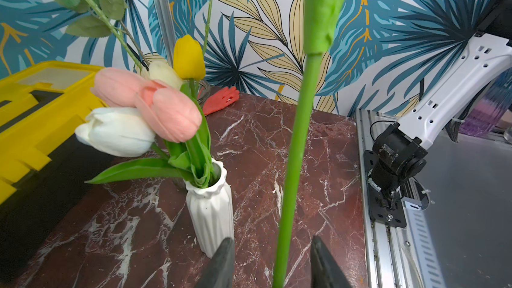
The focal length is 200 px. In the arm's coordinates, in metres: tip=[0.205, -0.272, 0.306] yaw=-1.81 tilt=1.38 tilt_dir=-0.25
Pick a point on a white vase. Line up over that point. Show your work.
White vase: pixel (211, 218)
Spot straight below the gripper: (271, 243)
Offset right in the picture ≈ -0.066 m
Offset up in the picture ≈ 0.102 m
Picture right, in the arm's axes = (cos(yaw), sin(yaw)) = (cos(-1.81), sin(-1.81)) = (-0.237, -0.972)
Picture up, in the arm's axes = (-sin(yaw), cos(yaw)) = (0.972, -0.237)
Move = offset right · picture right + offset up · picture up = -0.066 · (-0.237, -0.972) + 0.102 · (0.972, -0.237) = (0.115, 0.040) m
Target = tip + move = (0.205, -0.272) + (0.115, 0.040) = (0.320, -0.232) m
Length of the move = √(0.115² + 0.040²) = 0.122 m
Lined up before moving (within 0.02 m)? 0.122 ≥ 0.02, so no
